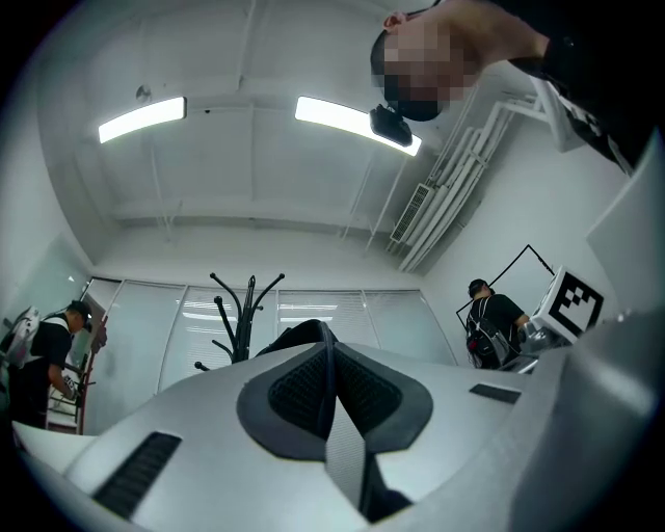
- What's the camera's distance to the surface at (343, 145)? Answer in cm.
= 161
- What distance separates the surface at (349, 158) from the camera? Answer in cm.
= 173
- ok so the surface at (425, 174) and the surface at (392, 218), which one is further away from the camera in this shot
= surface at (392, 218)
- How far does the surface at (374, 183) lie from the point of view of this shot? Answer in cm.
= 200
